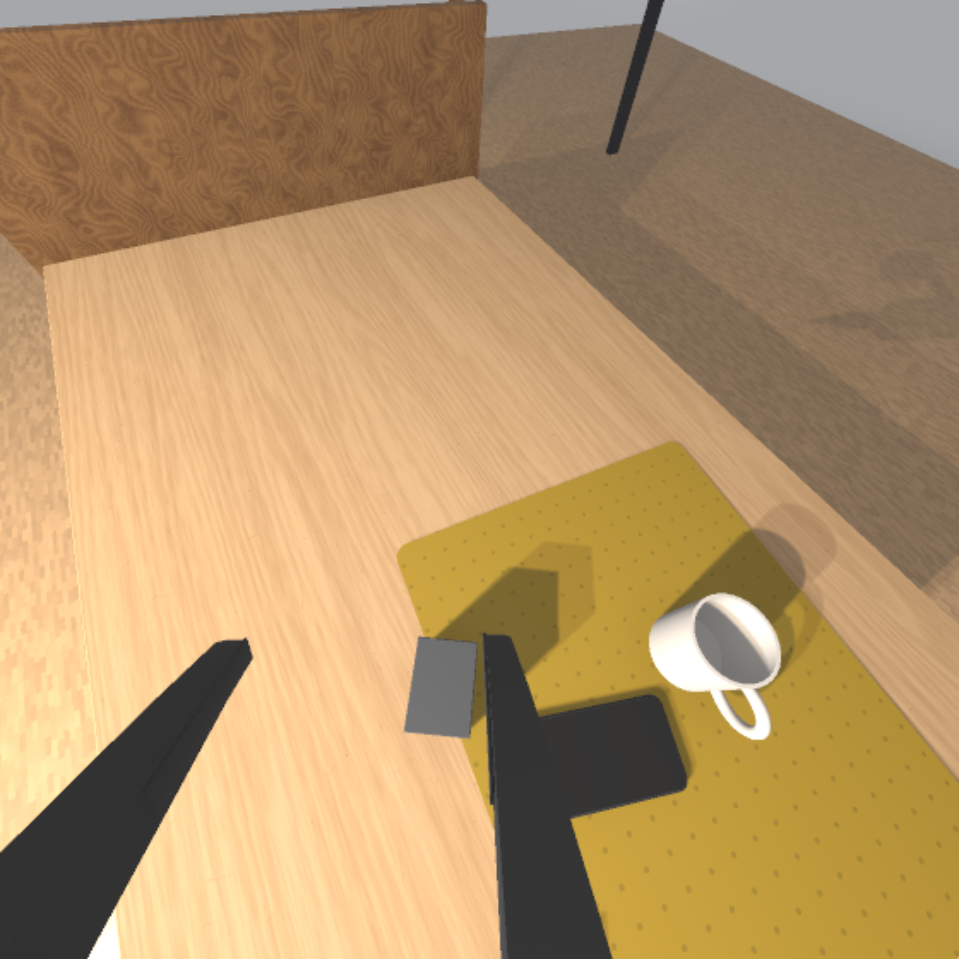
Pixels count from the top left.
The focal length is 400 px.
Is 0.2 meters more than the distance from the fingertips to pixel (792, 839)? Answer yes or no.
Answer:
no
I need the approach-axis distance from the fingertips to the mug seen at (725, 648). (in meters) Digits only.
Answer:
0.202
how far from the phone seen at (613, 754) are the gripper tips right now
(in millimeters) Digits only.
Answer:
335
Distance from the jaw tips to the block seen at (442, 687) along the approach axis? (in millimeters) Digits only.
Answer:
137
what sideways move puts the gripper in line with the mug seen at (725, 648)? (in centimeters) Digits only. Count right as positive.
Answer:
26.5
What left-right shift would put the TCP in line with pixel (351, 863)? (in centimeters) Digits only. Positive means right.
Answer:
-6.6
